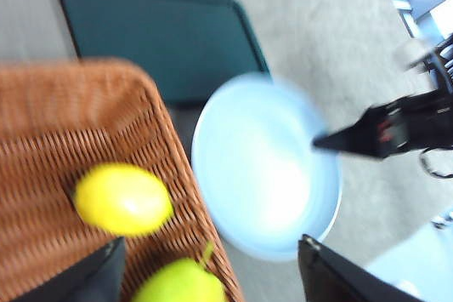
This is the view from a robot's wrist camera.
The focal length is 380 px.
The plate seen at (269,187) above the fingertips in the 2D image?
Yes
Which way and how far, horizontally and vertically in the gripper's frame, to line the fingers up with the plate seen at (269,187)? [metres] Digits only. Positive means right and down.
(+0.071, +0.116)
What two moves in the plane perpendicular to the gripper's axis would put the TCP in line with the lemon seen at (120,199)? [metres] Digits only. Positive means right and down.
(-0.071, +0.053)
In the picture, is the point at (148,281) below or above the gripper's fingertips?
Below
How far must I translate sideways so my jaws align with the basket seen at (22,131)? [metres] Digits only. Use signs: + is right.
-0.161
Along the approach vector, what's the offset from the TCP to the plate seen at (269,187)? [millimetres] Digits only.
328
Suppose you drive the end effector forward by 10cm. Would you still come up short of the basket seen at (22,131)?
Yes
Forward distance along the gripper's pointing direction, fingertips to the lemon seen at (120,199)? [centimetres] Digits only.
15.5
